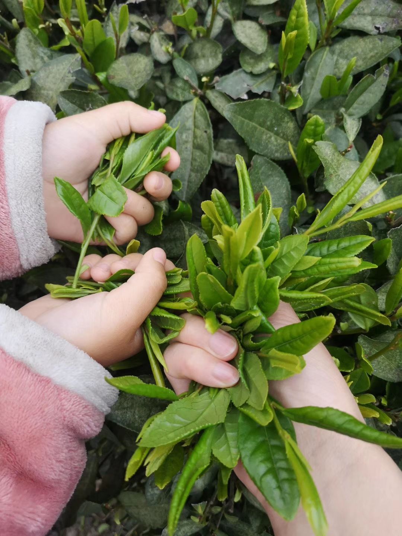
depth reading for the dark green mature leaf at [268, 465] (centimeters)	25.3
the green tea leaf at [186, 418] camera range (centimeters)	27.0
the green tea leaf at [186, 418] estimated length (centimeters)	4.9
